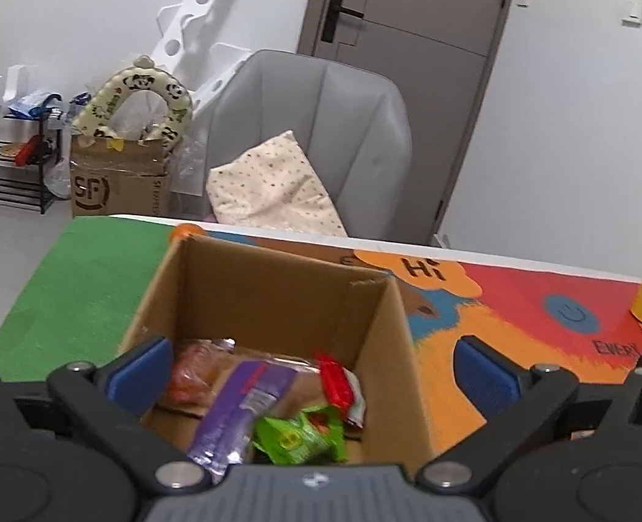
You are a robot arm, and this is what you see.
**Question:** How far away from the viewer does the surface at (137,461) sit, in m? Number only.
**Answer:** 0.063

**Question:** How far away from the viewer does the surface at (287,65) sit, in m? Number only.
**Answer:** 1.019

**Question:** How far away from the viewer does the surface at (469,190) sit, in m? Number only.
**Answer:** 1.982

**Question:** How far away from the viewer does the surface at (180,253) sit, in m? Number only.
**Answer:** 0.307

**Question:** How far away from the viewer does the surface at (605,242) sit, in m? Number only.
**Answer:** 1.144

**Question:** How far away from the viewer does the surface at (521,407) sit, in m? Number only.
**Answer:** 0.080

